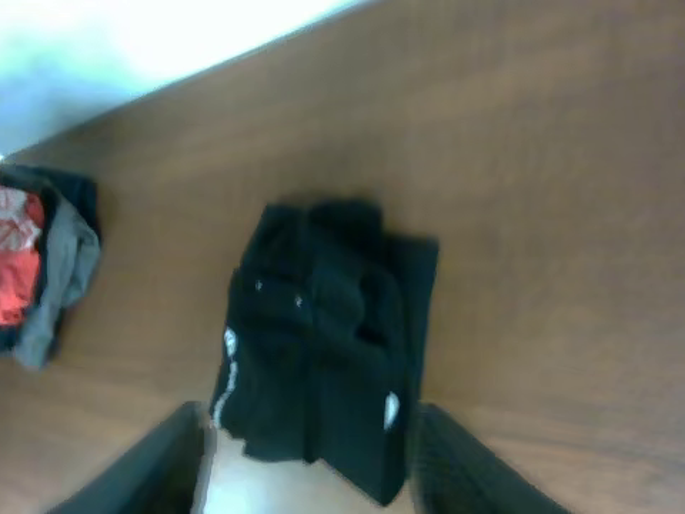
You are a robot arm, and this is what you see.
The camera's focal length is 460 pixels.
Q1. How far must I push the gripper forward so the fingertips line up with the dark cloth seen at [333, 279]? Give it in inches.
A1. 9.8

Q2. Find the left/right offset of the dark cloth seen at [333, 279] relative to the tips of the gripper. Give it in inches.
A2. right 0.7

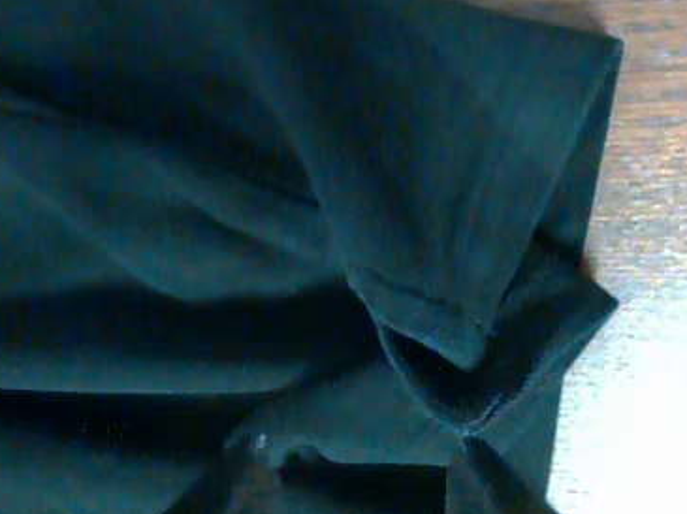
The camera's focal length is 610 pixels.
Q3. How far must I push the gripper forward so the fingertips line up with the dark cloth seen at [177, 196]? Give it in inches.
A3. 3.4

Q4. Find the left/right offset of the dark cloth seen at [177, 196] relative to the tips of the gripper. Give it in inches.
A4. left 2.0

